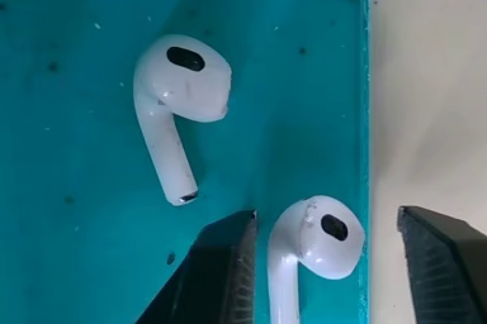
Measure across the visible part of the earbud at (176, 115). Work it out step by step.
Actual size ≈ 3.5 cm
Endpoints: (164, 192), (189, 37)
Size in pixels = √((189 − 164)² + (192 − 37)²) = 157 px
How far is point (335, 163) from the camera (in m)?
0.120
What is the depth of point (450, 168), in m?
0.126
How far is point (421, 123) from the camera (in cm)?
12.2
